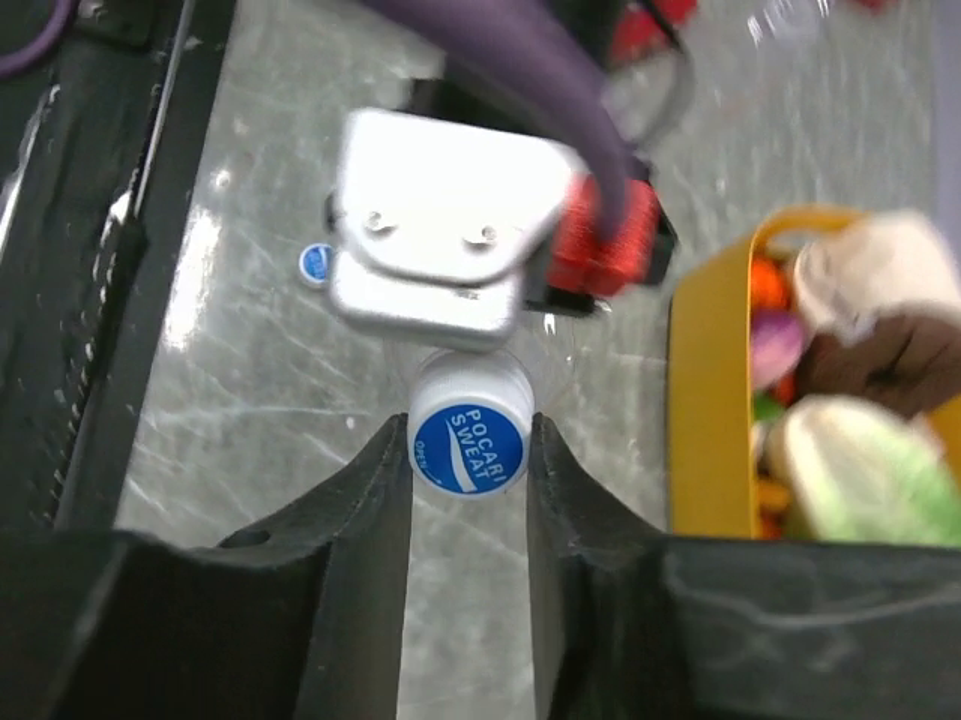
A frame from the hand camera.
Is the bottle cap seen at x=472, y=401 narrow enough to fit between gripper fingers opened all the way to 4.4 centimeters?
Yes

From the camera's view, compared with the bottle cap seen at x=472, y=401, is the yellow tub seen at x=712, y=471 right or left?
right

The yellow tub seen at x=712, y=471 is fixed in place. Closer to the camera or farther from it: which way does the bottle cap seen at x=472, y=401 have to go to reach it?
farther

